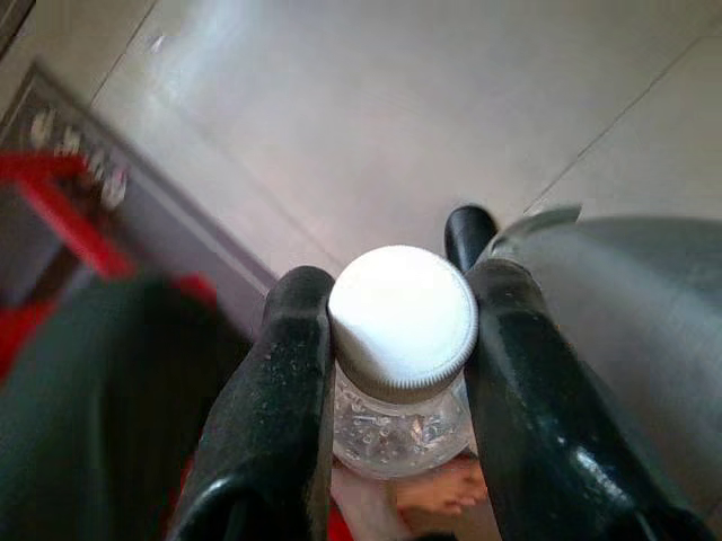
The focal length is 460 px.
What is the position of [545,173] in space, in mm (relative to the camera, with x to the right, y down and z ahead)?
(239, -126, 612)

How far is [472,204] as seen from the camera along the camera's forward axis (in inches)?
24.96

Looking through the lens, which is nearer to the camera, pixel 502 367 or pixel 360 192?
pixel 502 367

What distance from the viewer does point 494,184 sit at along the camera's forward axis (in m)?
0.62

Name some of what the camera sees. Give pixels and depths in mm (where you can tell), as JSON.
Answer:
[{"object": "clear bottle", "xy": [404, 424]}, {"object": "white cap", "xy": [404, 315], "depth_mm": 81}]

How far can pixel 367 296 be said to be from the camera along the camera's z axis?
84 millimetres

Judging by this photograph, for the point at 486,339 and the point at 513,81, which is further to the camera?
the point at 513,81

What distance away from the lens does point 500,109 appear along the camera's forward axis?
0.61 metres

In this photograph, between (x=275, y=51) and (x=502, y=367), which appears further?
(x=275, y=51)

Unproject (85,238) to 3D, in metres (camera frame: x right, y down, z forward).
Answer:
(-0.398, -0.040, 0.639)

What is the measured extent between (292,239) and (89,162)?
0.36 m

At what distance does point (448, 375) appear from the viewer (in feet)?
0.26

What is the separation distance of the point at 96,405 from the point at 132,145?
0.57m

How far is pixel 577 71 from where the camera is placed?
58.5 centimetres

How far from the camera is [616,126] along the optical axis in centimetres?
58.9

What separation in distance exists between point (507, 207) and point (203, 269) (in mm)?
469

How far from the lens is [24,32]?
714 millimetres

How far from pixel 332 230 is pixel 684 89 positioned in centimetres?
49.0
